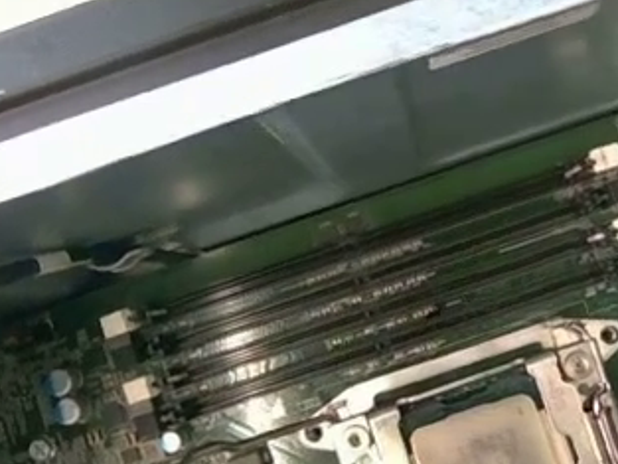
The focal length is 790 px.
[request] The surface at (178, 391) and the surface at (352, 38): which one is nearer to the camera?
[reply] The surface at (352, 38).
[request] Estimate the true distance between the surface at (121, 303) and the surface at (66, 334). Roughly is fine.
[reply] 2cm.
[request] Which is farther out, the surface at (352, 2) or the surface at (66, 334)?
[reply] The surface at (66, 334).
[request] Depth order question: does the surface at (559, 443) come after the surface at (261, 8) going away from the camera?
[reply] Yes.
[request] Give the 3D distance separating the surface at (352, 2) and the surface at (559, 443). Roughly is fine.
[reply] 17cm.
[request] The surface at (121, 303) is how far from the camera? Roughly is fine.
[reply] 25cm.
